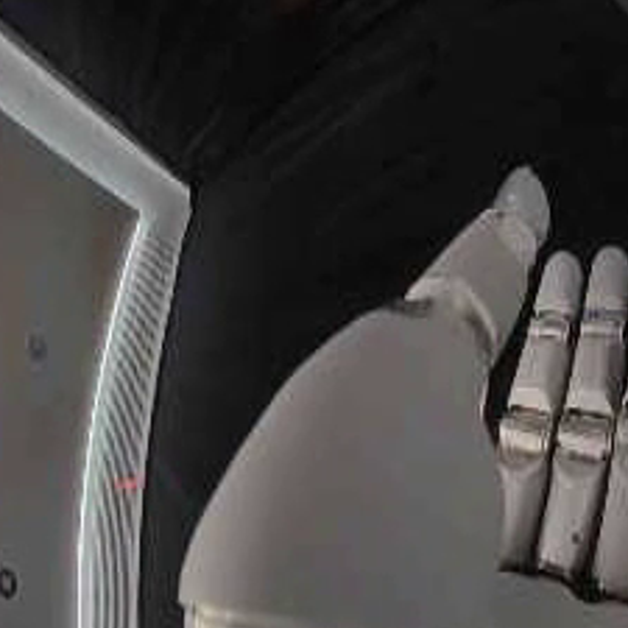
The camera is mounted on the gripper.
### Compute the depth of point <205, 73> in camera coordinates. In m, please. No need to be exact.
1.66 metres

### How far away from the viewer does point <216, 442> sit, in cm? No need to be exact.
138 centimetres

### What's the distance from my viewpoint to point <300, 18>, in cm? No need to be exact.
134 centimetres

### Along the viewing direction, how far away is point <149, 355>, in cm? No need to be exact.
204 centimetres

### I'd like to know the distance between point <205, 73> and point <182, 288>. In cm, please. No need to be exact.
83 centimetres

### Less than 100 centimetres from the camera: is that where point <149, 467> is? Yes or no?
No

